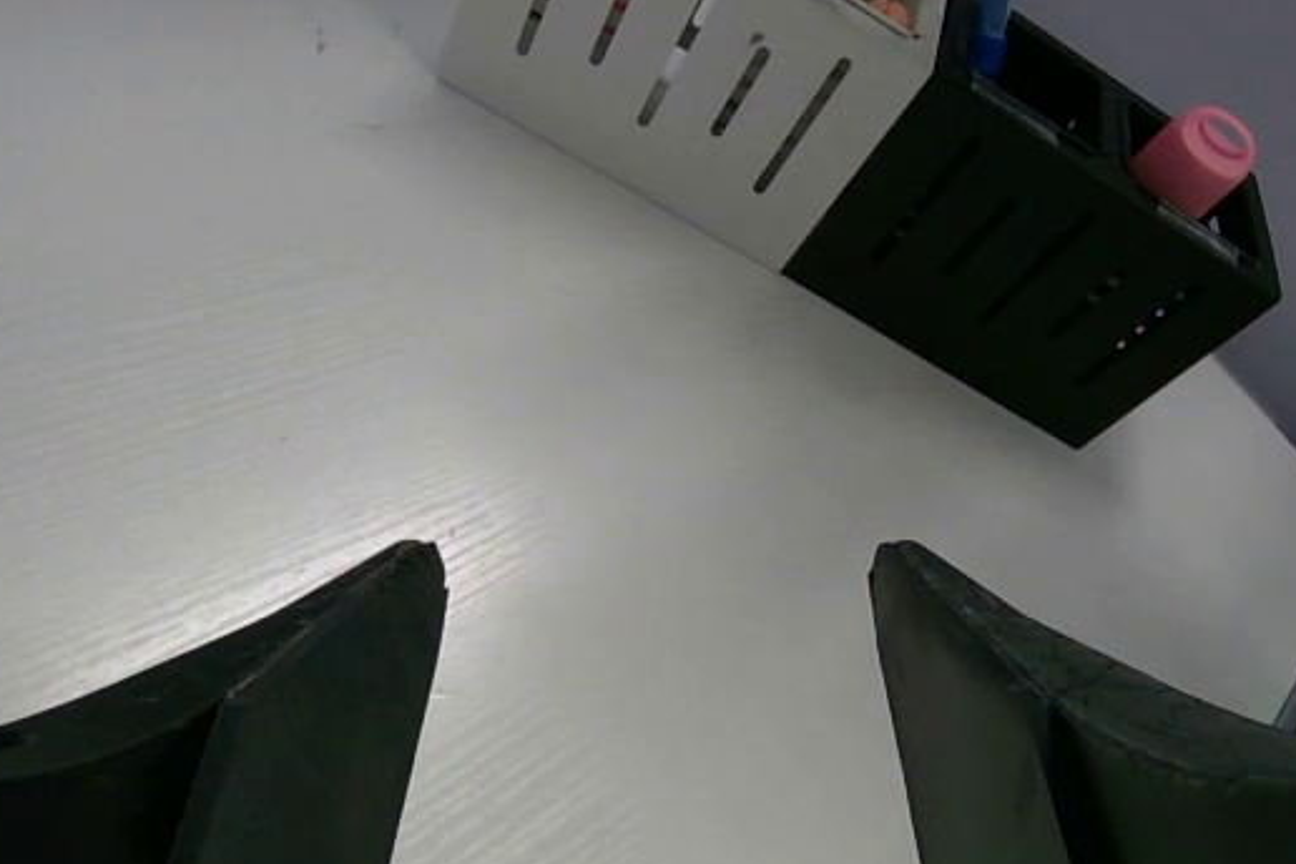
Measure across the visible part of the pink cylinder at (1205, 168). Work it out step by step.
Real size ≈ 4.1 cm
Opposite edges: (1166, 126), (1228, 192)
Apparent size = √((1228 - 1166)² + (192 - 126)²) = 91 px
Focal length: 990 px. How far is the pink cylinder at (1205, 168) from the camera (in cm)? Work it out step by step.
Distance from the camera = focal length · real size / apparent size = 990 · 4.1 / 91 = 44.6 cm
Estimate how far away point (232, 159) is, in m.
0.377
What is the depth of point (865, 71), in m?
0.403
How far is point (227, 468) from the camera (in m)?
0.310
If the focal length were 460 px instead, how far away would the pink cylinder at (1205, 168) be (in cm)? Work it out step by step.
Distance from the camera = focal length · real size / apparent size = 460 · 4.1 / 91 = 20.7 cm
